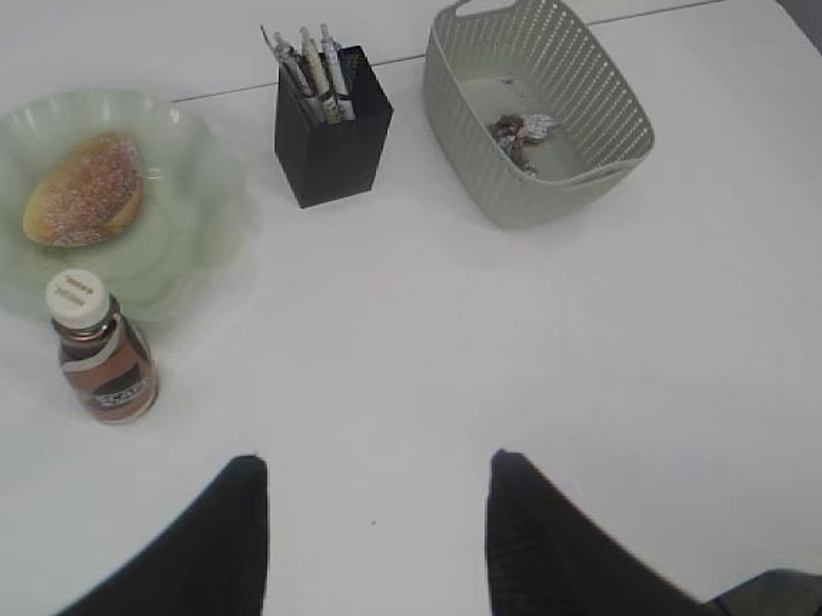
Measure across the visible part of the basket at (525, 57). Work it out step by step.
Physical span ~ 16.8 cm
Edge pixels: (444, 149), (605, 53)
Apparent span = sqrt((605 - 444)**2 + (149 - 53)**2) = 187 px
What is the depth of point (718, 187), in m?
0.720
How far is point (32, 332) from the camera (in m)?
0.545
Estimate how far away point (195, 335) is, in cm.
56.5
